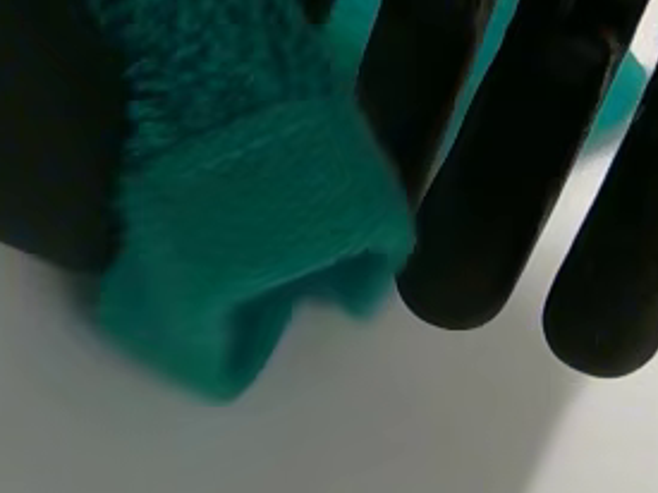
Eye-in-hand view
| depth of the surface at (561, 465) | 15 centimeters |
| real distance the surface at (305, 443) to the surface at (561, 465) | 5 centimeters |
| depth excess of the surface at (589, 458) over the surface at (305, 443) | 2 centimeters |
| nearer to lens (the surface at (537, 396) / the surface at (5, 271)) | the surface at (5, 271) |
